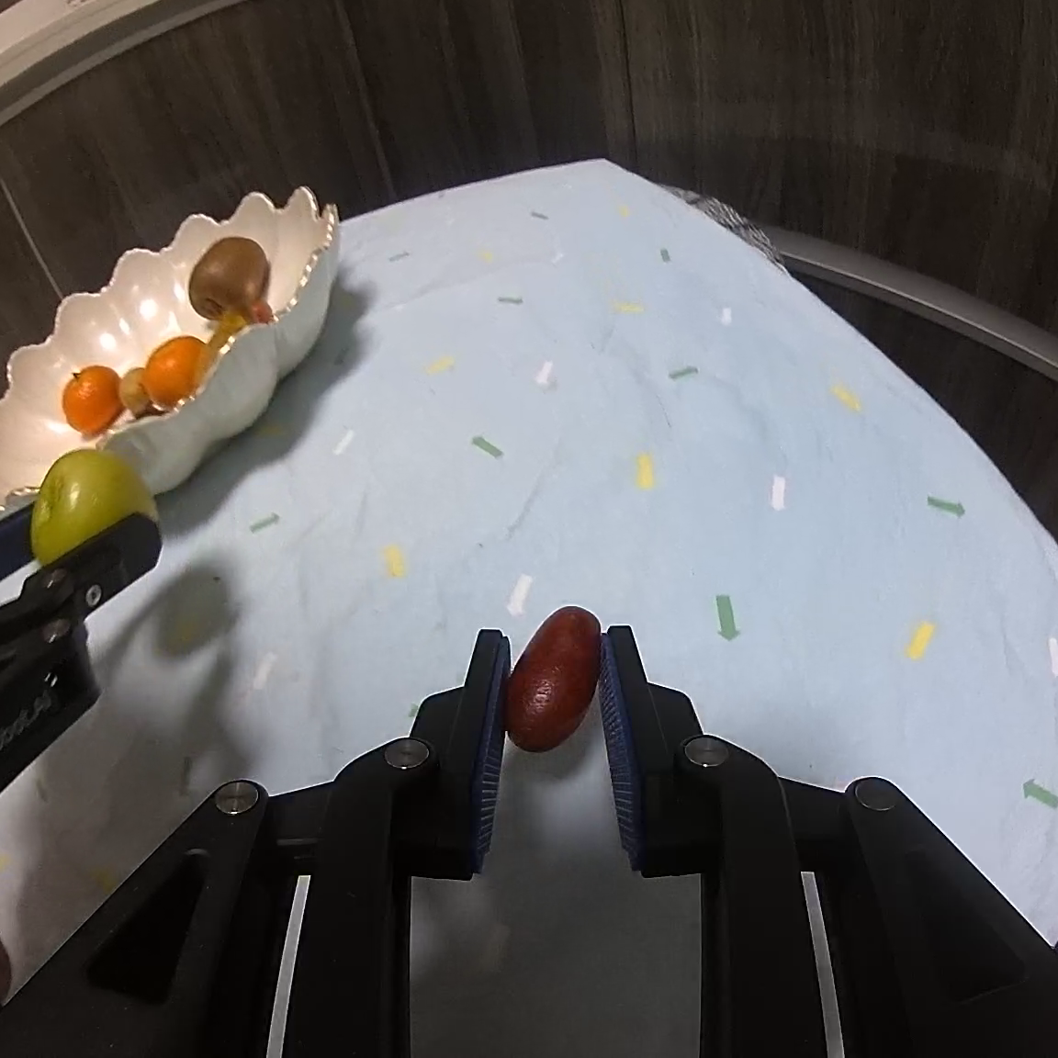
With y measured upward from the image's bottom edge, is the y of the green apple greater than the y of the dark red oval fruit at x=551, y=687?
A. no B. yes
B
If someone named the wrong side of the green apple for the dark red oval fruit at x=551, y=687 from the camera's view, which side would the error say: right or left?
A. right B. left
B
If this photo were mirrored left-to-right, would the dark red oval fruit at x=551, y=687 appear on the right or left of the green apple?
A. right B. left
B
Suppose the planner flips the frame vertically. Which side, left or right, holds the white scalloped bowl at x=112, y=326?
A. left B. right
A
